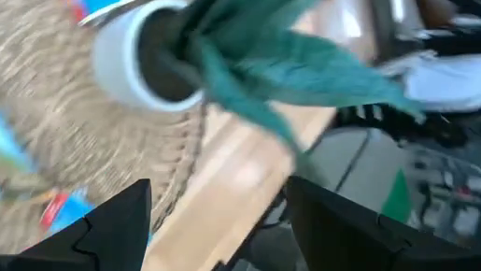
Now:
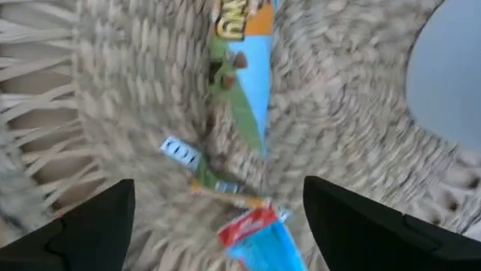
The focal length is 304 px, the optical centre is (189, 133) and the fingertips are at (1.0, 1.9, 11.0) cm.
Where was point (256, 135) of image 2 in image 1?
[17, 162]
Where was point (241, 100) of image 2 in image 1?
out of view
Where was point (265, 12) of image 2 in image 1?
out of view
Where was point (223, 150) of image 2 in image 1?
[4, 178]
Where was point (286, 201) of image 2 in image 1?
[78, 183]
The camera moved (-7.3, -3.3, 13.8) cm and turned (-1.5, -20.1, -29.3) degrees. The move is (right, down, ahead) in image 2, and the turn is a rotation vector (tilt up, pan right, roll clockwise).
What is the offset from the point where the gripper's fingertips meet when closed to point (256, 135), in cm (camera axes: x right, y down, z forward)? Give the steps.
Match in image 1: (17, 162)
Lens distortion: small
With the camera's turn undone = (17, 162) rotated by (1.5, 20.1, 29.3) degrees = (143, 99)
Disparity in x = 143 - 256 = -113 px
Pixels from centre = 143 - 189 = -46 px
Depth = (focal length × move right - pixels from centre × move ahead) / disparity = (304 × (-7.3) - (-46) × 13.8) / (-113) = (-2219.2 - (-634.8)) / (-113) = -1584.4 / (-113) = 14.0 cm
Right of the camera = (x - centre x) × depth / focal length = (256 - 189) × 14.0 / 304 = 3.1 cm
Down from the camera = (y - centre y) × depth / focal length = (135 - 133) × 14.0 / 304 = 0.1 cm
Offset = (right, down, depth) - fingertips = (3.1, 0.1, 14.0) - (1.0, 1.9, 11.0) = (2.1, -1.8, 3.0) cm
Would closing now pinch that exact spot? no
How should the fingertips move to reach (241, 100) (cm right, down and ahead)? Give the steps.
Match in image 1: out of view, so can't triangulate
Depth ≈ 13.0 cm
Right of the camera = (x - centre x) × depth / focal length = (241 - 189) × 13.0 / 304 = 2.2 cm
Down from the camera = (y - centre y) × depth / focal length = (100 - 133) × 13.0 / 304 = -1.4 cm
Offset = (right, down, depth) - fingertips = (2.2, -1.4, 13.0) - (1.0, 1.9, 11.0) = (1.2, -3.3, 2.0) cm
Would closing now pinch that exact spot? no
